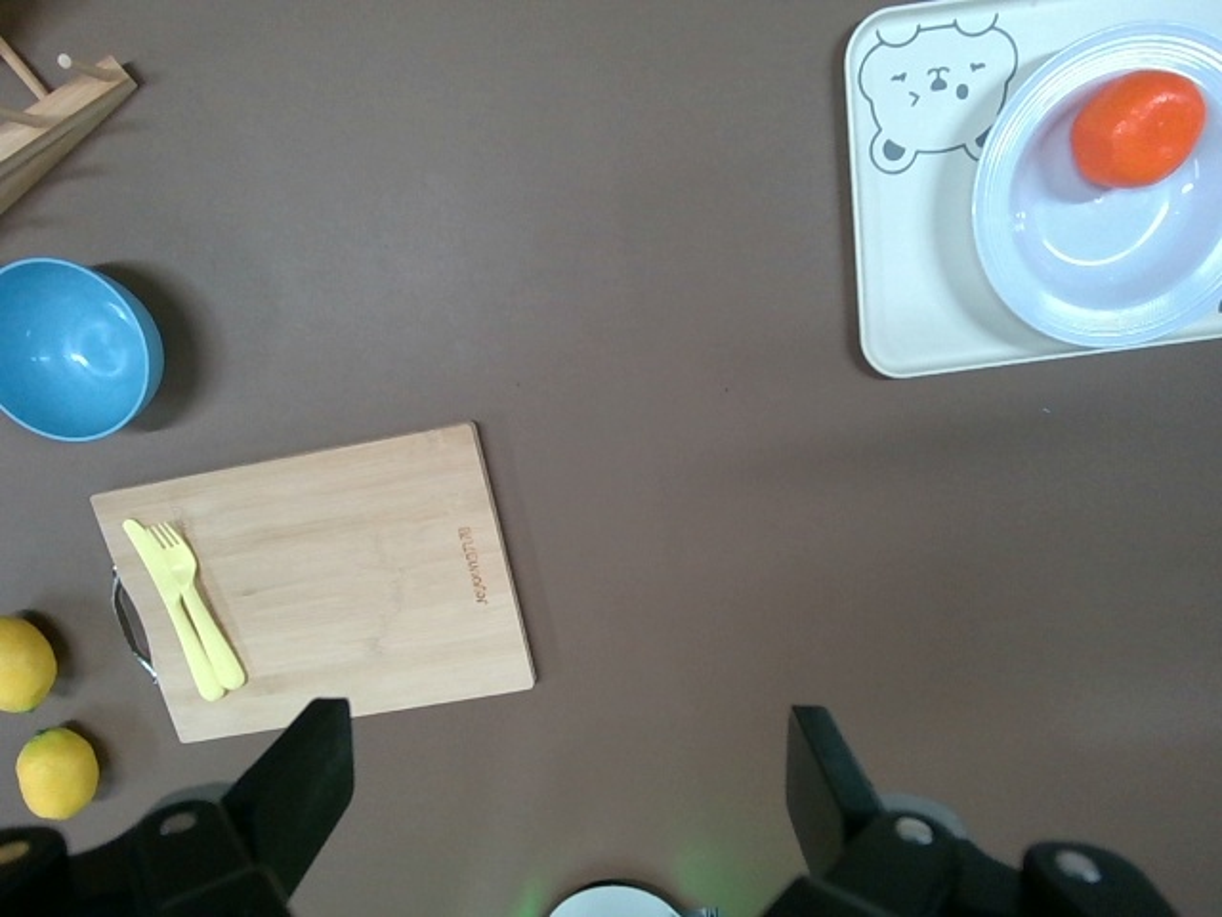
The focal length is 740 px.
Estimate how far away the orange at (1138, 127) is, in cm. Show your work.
True size ~ 7.5 cm
Opposite edges: (1138, 71), (1138, 186)
Apparent size = 186 - 71 = 115 px
Depth = focal length * true size / apparent size = 740 * 7.5 / 115 = 48.3 cm
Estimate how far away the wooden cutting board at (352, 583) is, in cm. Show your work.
True size ~ 32.6 cm
Opposite edges: (142, 623), (504, 555)
Apparent size = sqrt((504 - 142)**2 + (623 - 555)**2) = 368 px
Depth = focal length * true size / apparent size = 740 * 32.6 / 368 = 65.6 cm
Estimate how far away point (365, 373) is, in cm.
60.0
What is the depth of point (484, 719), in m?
0.669
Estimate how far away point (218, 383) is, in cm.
60.4
